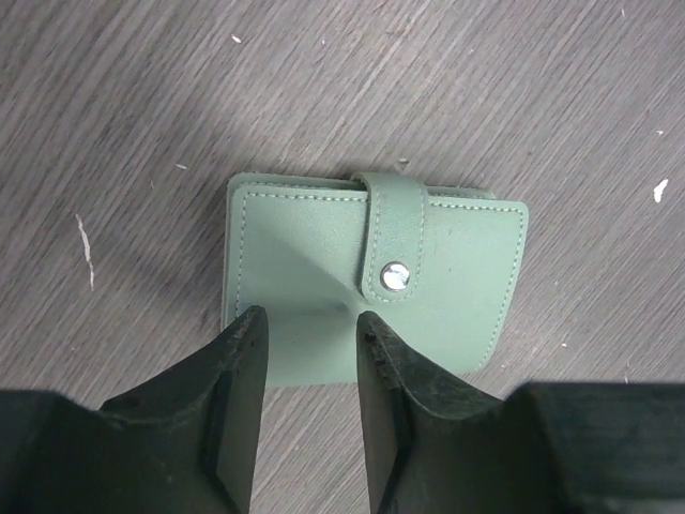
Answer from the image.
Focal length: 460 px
[request] I'd like the distance from the camera to the point at (480,30). In cm, please. Roughly is fine. Number only.
[reply] 16
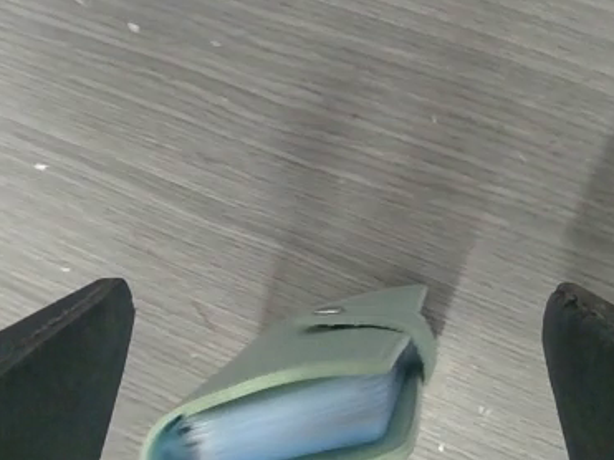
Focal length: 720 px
[request] I'd like the distance from the camera to the point at (230,176). In cm, please. Roughly is fine. Number only.
[reply] 29
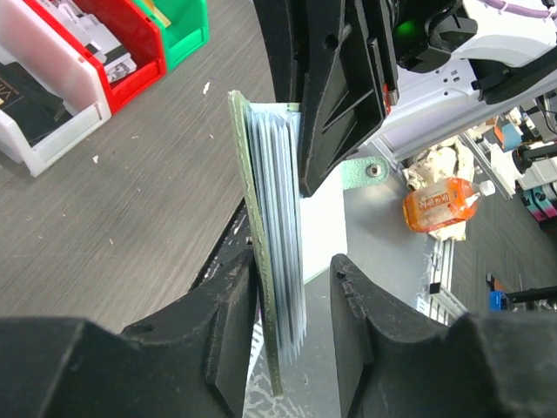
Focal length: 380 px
[request] I'd like the distance from the camera to the point at (425,206). In cm, please. Roughly is fine. Number only.
[reply] 86
